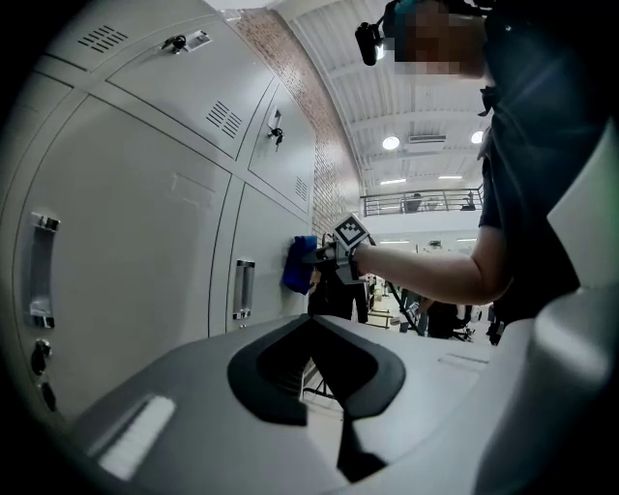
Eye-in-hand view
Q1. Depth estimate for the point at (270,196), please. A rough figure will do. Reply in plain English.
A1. Looking through the camera, the point at (270,196) is about 32 cm away.

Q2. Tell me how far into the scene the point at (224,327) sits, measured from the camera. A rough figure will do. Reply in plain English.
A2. From where the picture was taken, the point at (224,327) is about 20 cm away.

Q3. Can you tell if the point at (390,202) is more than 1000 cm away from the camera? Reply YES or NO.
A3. NO.

